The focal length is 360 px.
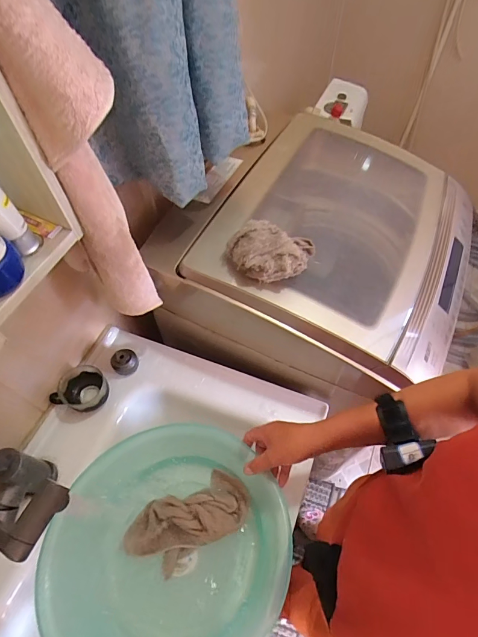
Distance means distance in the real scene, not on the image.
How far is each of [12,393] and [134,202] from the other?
404mm

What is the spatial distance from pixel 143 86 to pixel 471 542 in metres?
0.565

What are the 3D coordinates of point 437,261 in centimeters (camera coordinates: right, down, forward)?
(40.1, -11.3, 69.7)

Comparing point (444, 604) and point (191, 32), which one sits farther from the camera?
point (191, 32)

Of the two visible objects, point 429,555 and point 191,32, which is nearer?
point 429,555

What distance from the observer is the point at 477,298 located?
1.716 metres

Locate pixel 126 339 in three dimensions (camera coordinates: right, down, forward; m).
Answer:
(-0.226, 0.046, 0.747)

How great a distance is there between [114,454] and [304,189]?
70.4 cm

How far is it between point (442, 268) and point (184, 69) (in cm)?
56.3

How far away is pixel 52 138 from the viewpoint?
0.376m

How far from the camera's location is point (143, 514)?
558 millimetres

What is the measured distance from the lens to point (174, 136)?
0.520 meters

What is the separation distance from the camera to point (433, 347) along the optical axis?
1.920 feet

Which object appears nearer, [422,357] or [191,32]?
[191,32]

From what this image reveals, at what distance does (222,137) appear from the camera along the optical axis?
1.968 feet

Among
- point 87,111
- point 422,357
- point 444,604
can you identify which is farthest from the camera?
point 422,357

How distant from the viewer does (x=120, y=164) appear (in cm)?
61.7

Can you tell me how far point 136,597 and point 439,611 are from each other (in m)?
0.450

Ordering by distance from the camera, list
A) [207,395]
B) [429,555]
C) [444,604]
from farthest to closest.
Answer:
1. [207,395]
2. [429,555]
3. [444,604]

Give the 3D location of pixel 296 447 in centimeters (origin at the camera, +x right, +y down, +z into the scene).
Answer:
(7.7, 17.1, 45.6)

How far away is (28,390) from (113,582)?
33.2cm

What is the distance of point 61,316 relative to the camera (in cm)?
65.0

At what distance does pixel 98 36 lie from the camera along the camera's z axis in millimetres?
504
